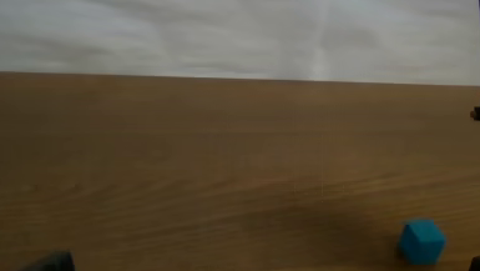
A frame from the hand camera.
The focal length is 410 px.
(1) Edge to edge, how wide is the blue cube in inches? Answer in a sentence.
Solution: The span of the blue cube from edge to edge is 1.5 inches.
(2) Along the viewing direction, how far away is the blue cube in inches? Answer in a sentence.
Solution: From the viewpoint of this photo, the blue cube is 13.5 inches away.
